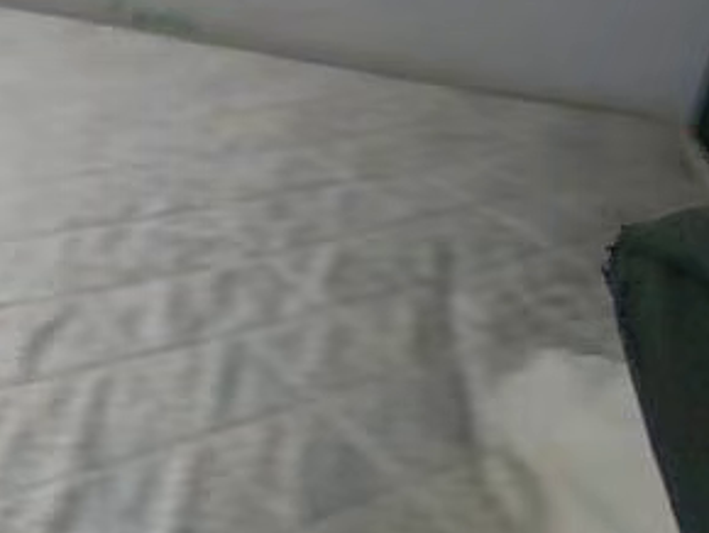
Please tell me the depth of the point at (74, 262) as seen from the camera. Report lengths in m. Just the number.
0.845
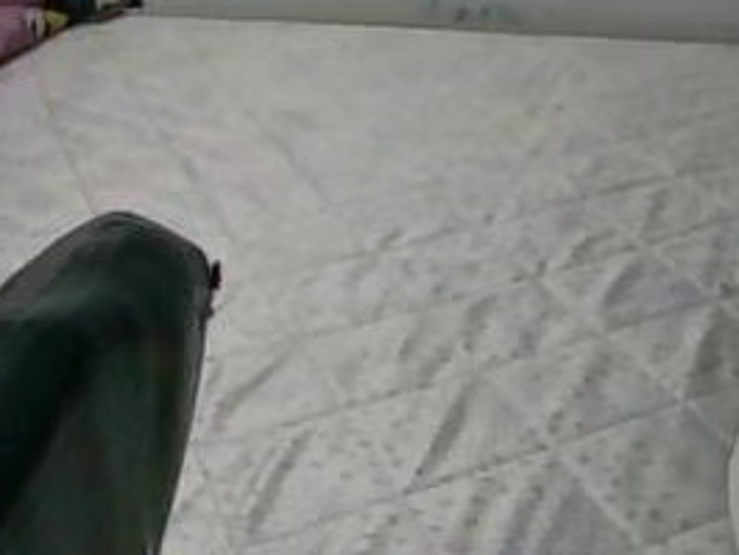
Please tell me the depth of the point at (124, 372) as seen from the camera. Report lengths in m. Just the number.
0.080
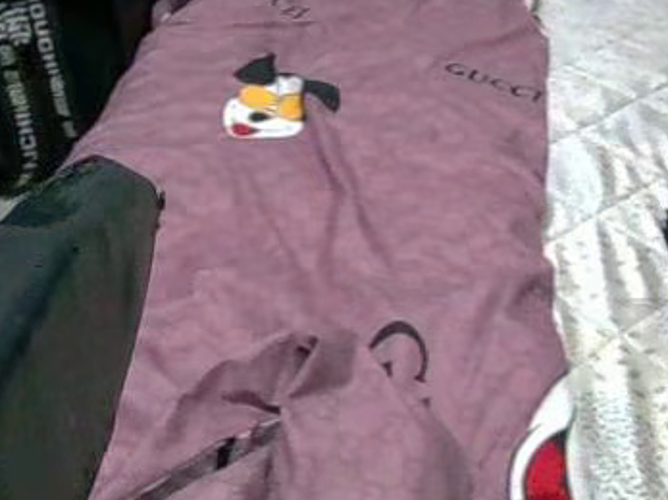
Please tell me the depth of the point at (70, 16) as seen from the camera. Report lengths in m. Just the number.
1.185
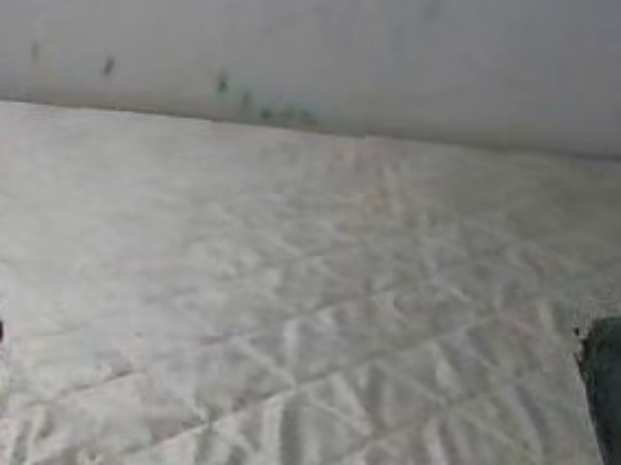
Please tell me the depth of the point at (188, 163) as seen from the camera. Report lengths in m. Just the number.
1.282
